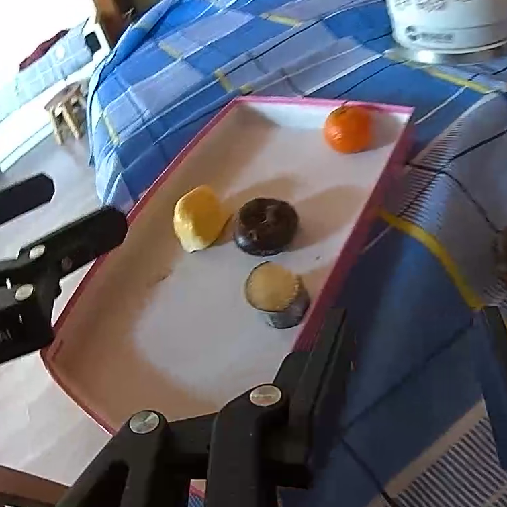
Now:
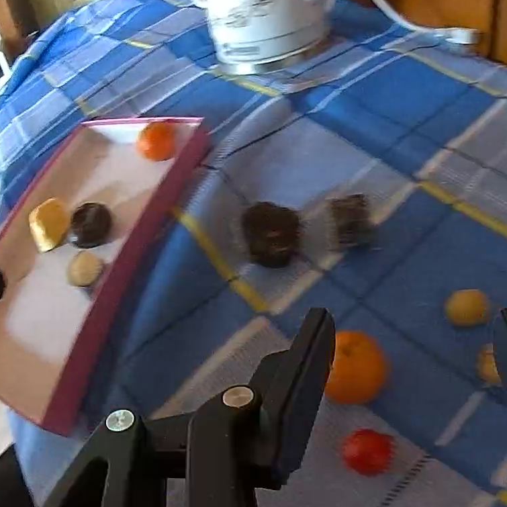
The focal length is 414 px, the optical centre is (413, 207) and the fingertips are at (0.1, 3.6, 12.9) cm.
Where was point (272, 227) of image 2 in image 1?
out of view
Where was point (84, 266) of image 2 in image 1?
[271, 285]
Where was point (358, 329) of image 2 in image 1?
out of view
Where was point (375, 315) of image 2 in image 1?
out of view
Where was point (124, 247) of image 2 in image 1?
[338, 261]
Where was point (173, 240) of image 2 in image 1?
[405, 256]
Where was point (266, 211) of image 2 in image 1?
out of view
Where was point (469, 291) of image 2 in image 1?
out of view
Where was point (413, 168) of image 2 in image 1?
out of view
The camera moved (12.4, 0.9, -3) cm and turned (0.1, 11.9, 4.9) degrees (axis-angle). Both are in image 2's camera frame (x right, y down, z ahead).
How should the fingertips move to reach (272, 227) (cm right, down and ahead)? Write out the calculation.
In image 1: out of view, so can't triangulate
Depth: about 27.0 cm
Right of the camera: about -9.6 cm
Down from the camera: about 1.4 cm
From the fingertips = (right, down, depth) - fingertips = (-9.6, 1.4, 27.0) - (0.1, 3.6, 12.9) = (-9.7, -2.2, 14.1) cm
Between the fingers? no
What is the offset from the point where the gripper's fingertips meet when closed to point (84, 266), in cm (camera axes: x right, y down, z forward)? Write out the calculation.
In image 1: (271, 285)
Lens distortion: too large to triangulate
Depth: about 23.4 cm
Right of the camera: about -24.5 cm
Down from the camera: about 4.4 cm
From the fingertips = (right, down, depth) - fingertips = (-24.5, 4.4, 23.4) - (0.1, 3.6, 12.9) = (-24.6, 0.8, 10.5) cm
Between the fingers? no
